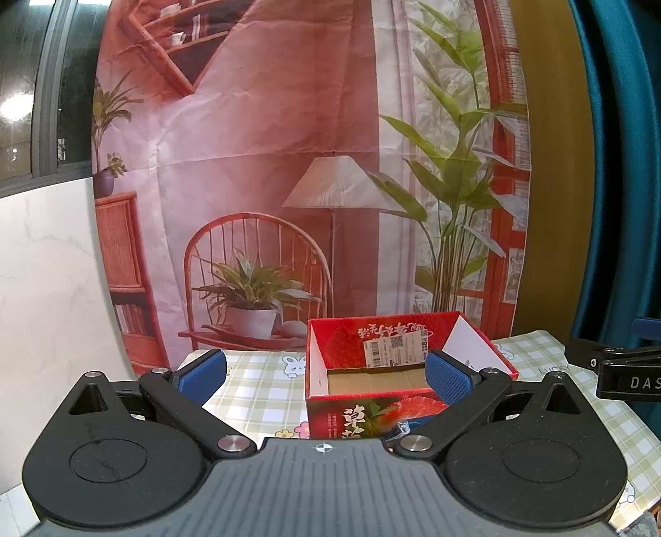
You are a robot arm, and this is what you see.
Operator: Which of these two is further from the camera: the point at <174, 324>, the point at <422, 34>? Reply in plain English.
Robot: It would be the point at <174, 324>.
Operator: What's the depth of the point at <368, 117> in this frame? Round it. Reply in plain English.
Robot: Looks like 24 inches.
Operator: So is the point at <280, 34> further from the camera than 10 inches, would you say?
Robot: yes
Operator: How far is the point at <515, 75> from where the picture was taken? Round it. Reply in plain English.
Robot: 21 inches, roughly.
